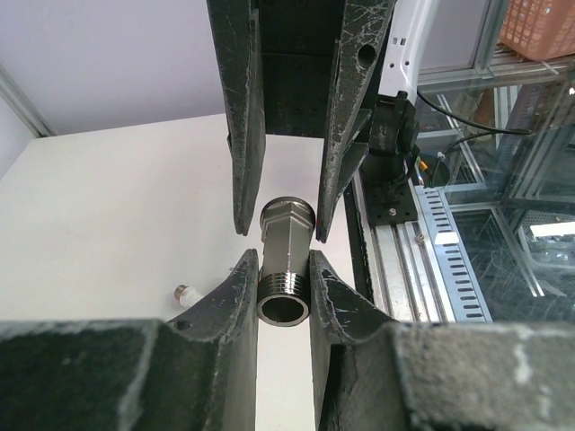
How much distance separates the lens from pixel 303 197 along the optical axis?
56.9 centimetres

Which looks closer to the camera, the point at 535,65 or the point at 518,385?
the point at 518,385

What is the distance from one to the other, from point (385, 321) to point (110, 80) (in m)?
0.875

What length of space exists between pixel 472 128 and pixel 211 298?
25.50 inches

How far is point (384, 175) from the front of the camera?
527mm

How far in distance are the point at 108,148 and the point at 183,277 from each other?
16.47 inches

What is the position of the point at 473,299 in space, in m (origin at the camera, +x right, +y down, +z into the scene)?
(0.220, 0.100, 0.415)

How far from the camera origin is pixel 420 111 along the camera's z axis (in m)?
0.677

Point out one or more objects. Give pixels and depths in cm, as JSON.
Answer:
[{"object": "short dark-grey metal fitting", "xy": [286, 260], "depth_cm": 13.2}, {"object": "white tap", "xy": [184, 294], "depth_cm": 46.1}]

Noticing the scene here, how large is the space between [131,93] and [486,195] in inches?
29.79

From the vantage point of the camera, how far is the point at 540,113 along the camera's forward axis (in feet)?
2.026

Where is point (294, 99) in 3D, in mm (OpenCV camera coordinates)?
(2, -65, 194)

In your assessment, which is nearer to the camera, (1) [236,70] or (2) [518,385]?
(2) [518,385]

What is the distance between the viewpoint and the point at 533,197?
0.501 metres

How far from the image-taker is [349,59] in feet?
0.477

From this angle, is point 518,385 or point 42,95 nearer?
point 518,385

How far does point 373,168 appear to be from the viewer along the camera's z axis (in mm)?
523

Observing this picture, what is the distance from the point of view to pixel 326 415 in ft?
0.279
